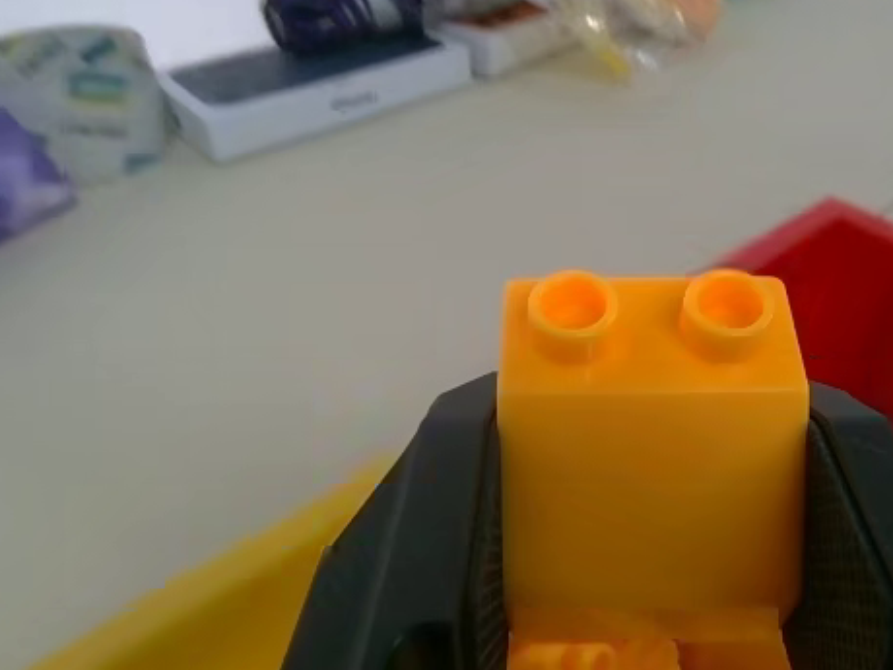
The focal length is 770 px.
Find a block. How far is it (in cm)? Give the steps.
Position in the image: (653, 391)
Edge pixels: (648, 278), (658, 610)
Apparent span = √((658 - 648)² + (610 - 278)²) = 332 px
Actual span ≈ 3.5 cm
Distance = focal length · actual span / apparent span = 770 · 3.5 / 332 = 8.1 cm
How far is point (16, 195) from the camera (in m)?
0.366
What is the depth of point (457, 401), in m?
0.083
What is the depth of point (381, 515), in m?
0.068
